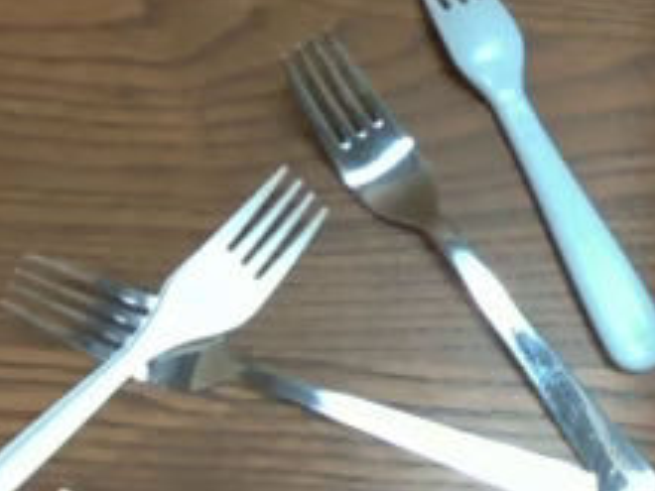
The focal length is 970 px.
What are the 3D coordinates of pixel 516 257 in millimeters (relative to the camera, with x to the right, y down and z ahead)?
(63, 4, 316)

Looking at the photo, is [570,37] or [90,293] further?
[570,37]

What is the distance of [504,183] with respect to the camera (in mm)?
324

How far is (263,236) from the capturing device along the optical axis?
31.8cm

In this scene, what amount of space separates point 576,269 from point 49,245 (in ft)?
0.55

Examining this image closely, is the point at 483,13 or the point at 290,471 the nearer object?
the point at 290,471

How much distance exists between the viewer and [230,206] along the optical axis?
1.061 ft

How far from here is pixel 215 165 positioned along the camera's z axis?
32.8cm

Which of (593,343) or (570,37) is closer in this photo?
(593,343)

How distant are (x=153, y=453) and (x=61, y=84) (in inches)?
4.91

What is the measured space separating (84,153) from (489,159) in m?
0.13

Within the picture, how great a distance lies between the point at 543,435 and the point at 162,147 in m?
0.15

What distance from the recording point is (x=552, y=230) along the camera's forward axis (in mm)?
316

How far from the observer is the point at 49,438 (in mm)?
301

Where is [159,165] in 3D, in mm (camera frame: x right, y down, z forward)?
(-52, -25, 328)

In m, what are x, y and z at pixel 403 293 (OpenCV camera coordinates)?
(0.025, 0.016, 0.313)

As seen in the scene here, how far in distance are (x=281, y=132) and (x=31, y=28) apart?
0.09m

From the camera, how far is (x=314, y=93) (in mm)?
333

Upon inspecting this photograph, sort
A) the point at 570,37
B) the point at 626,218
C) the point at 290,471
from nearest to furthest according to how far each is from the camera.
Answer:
the point at 290,471, the point at 626,218, the point at 570,37

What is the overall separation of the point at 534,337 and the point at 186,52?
0.15 metres

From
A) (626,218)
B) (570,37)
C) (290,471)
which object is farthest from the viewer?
(570,37)

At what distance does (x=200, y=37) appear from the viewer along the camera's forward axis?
0.34 meters

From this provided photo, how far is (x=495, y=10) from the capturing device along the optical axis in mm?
332
